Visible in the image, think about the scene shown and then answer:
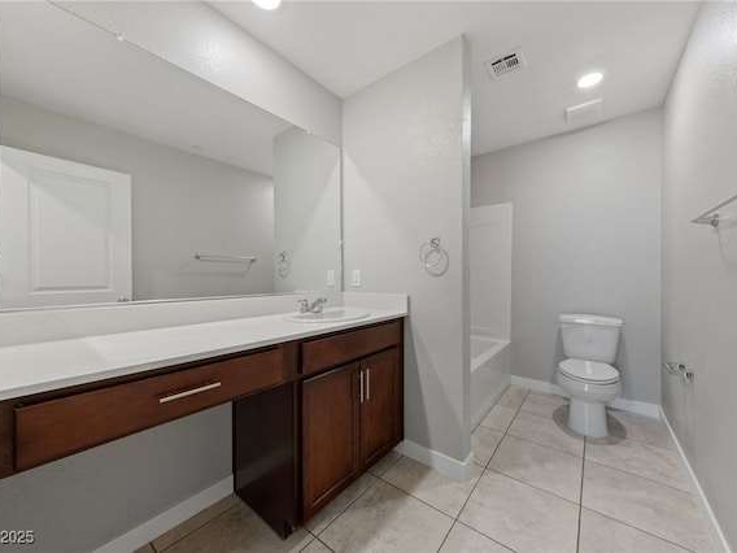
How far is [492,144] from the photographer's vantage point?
2.73m

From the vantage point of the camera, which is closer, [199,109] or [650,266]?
[199,109]

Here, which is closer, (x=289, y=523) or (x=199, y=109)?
(x=289, y=523)

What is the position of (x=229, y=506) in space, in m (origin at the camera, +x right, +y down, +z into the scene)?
(-0.66, 1.10, 1.39)

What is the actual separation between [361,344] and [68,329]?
3.68 feet

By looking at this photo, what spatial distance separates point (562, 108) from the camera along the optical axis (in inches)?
83.9

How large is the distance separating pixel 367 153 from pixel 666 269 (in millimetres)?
2225

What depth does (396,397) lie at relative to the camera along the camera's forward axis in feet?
5.57

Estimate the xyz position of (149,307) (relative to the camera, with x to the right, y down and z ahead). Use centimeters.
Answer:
(-93, 13, 125)

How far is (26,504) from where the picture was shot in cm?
98

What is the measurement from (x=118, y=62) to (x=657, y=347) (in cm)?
364

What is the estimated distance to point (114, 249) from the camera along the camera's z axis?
1.19m

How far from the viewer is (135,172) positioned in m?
1.25

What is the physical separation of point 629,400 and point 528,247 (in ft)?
4.77

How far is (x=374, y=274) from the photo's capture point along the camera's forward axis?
191 cm

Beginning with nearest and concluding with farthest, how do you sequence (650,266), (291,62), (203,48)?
(203,48)
(291,62)
(650,266)

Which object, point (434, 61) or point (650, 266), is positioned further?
point (650, 266)

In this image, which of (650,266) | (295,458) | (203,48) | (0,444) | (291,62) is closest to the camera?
(0,444)

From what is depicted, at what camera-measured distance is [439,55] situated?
1601 millimetres

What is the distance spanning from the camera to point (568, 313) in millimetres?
2476

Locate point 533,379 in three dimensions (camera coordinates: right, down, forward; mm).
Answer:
(1558, 968, 2659)

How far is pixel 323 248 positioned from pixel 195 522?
1.54 m

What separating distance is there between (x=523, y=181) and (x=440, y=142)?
5.03ft
